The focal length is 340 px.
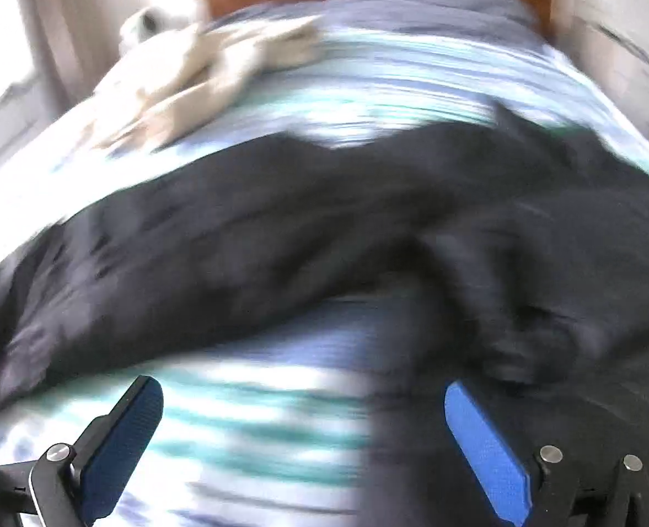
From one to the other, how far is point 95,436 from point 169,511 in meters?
0.114

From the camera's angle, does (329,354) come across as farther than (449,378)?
Yes

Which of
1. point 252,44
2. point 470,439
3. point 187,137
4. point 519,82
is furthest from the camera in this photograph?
point 519,82

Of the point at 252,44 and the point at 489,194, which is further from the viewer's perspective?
the point at 252,44

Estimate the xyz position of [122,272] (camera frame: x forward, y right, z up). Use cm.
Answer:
(21.7, -14.7, -0.5)

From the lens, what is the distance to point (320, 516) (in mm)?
137

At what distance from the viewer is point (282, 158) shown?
0.292m

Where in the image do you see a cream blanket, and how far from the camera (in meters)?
(215, 66), 0.533 meters

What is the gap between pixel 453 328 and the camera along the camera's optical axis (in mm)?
190

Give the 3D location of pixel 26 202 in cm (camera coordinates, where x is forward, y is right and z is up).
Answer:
(33.3, -40.7, 9.5)

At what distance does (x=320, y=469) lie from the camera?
0.155 metres

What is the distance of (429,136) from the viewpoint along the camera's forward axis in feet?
1.214

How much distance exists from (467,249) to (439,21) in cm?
127.4

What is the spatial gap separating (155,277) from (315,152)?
0.181 m

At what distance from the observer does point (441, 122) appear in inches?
15.81

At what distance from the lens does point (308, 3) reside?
1.260 metres

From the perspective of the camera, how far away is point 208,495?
0.463ft

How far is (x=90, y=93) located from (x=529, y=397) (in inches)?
86.40
